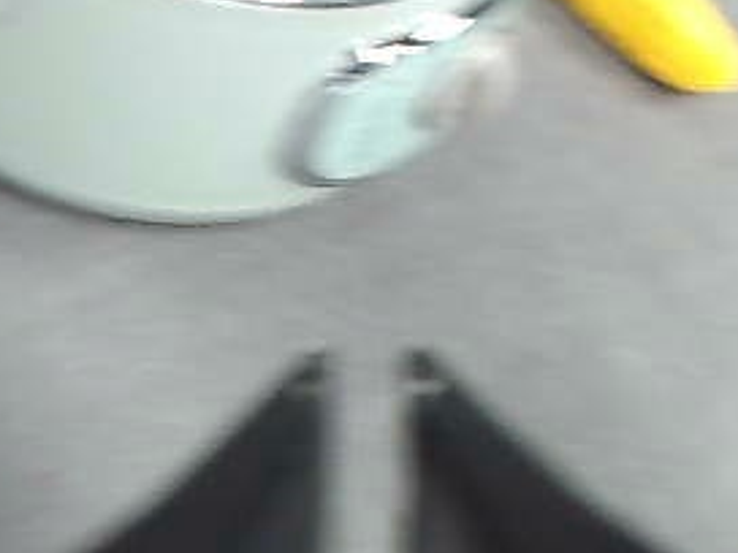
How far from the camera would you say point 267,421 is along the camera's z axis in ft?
0.37

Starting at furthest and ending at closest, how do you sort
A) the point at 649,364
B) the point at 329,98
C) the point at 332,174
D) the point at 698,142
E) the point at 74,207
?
the point at 698,142
the point at 649,364
the point at 74,207
the point at 332,174
the point at 329,98

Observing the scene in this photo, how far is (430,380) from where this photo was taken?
0.44 metres

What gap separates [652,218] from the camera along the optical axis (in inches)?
20.44

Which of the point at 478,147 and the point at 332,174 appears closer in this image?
the point at 332,174

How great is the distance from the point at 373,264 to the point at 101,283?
101mm

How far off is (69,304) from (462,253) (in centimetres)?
15.1

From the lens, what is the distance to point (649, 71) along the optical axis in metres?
0.56

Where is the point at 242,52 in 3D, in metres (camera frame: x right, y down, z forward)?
(-0.035, -0.062, 0.335)

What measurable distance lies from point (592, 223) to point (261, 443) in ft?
1.35

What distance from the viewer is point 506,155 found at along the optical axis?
508mm

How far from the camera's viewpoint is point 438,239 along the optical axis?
0.48 m

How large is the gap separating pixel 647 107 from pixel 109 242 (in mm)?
256

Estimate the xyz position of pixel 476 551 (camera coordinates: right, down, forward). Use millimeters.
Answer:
(8, 20, 95)

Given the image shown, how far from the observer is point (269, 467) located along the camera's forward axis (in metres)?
0.10

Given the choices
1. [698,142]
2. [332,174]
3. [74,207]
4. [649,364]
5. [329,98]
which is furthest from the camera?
[698,142]

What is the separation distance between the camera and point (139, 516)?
96mm

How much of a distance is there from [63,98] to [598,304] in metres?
0.23

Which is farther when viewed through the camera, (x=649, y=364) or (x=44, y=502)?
(x=649, y=364)

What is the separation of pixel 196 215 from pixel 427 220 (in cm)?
10.5

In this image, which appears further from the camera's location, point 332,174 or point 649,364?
point 649,364

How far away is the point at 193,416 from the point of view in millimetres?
409

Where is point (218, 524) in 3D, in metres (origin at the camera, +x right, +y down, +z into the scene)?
(-0.011, 0.018, 0.094)
